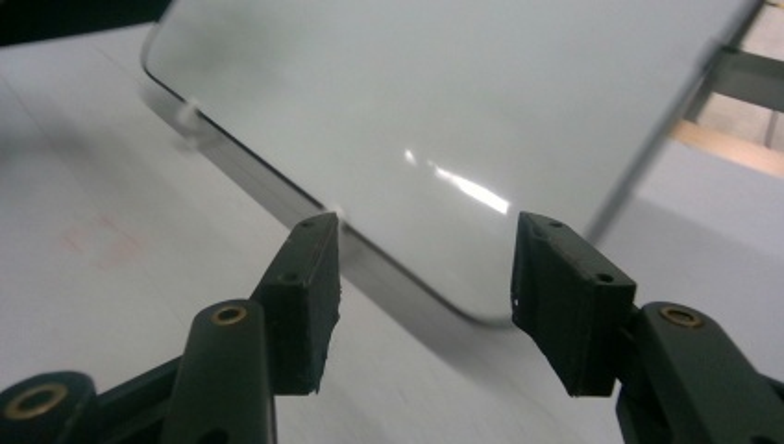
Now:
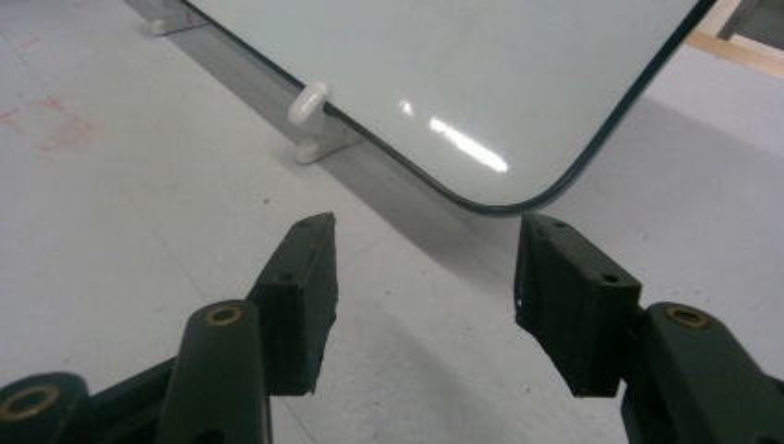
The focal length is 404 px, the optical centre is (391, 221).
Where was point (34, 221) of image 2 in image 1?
[91, 337]
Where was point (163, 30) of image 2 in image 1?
[197, 145]
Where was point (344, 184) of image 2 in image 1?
[361, 290]
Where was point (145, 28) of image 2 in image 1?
[182, 145]
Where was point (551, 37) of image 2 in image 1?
[533, 175]
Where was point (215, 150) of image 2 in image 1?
[246, 262]
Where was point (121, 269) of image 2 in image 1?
hidden
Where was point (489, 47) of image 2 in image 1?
[482, 181]
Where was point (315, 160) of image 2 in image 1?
hidden
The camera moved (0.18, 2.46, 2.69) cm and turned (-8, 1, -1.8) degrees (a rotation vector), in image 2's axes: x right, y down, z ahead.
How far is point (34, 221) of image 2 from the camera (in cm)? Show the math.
Same point in image 1: (91, 337)
Lens distortion: small
Without the rotation = (91, 337) rotated by (8, -1, 1.8) degrees = (86, 270)
Shift in x = 86 - 34 = 52 px
Pixels from centre = 86 - 391 = -305 px
Depth = (focal length * move right - pixels from centre * move ahead) / shift = (404 * 0.18 - (-305) * 2.69) / 52 = (72.72 - (-820.45)) / 52 = 893.17 / 52 = 17.2 cm
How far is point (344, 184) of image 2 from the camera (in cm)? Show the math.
Same point in image 1: (361, 290)
Lens distortion: small
Without the rotation = (361, 290) rotated by (8, -1, 1.8) degrees = (353, 232)
Shift in y = 232 - 184 = 48 px
Pixels from centre = 232 - 221 = 11 px
Depth = (focal length * move down - pixels from centre * move ahead) / shift = (404 * 2.46 - 11 * 2.69) / 48 = (993.84 - 29.59) / 48 = 964.25 / 48 = 20.1 cm
